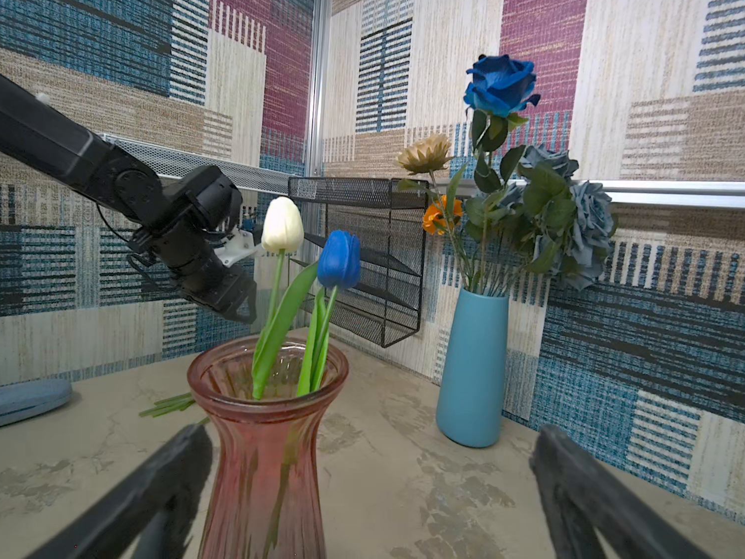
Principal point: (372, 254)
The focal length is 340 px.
How far is the blue vase from the fingertips along the camera's axes (x right, y down, z forward)? Express x, y, z in cm as the signed offset from the fingertips to it. (15.2, 10.7, 39.7)
